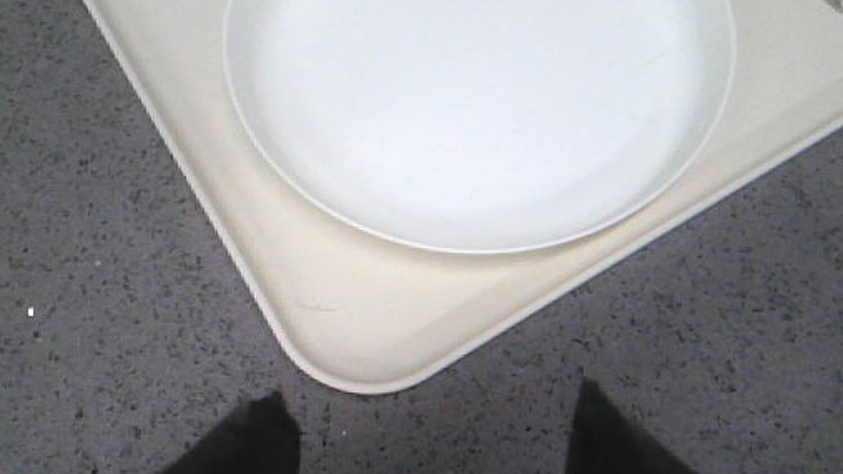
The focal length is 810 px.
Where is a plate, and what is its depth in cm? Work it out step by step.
Pixel: (488, 80)
Opposite edges: (228, 81), (730, 81)
Span in the image = 730 - 228 = 502 px
Actual span ≈ 17.9 cm
Distance from the camera = focal length · actual span / span in the image = 810 · 17.9 / 502 = 28.9 cm
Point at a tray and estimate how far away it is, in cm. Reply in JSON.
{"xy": [369, 313], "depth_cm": 27.6}
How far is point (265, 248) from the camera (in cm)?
28.5
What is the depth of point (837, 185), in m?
0.292
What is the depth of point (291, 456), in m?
0.127
